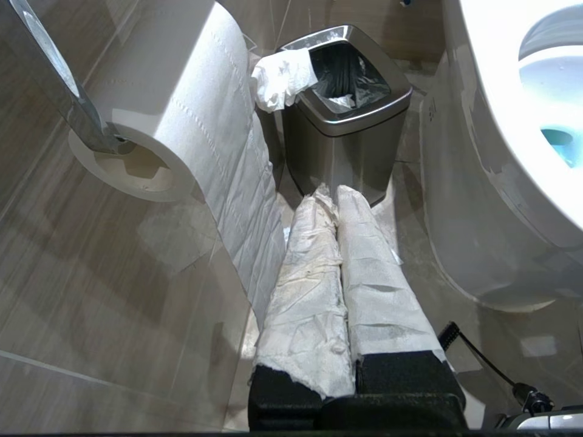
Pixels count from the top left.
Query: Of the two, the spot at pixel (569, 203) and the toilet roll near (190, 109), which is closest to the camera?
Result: the toilet roll near (190, 109)
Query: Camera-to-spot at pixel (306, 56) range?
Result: 25.4 inches
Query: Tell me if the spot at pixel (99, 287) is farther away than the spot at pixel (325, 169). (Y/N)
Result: N
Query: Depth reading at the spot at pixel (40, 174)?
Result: 9.3 inches
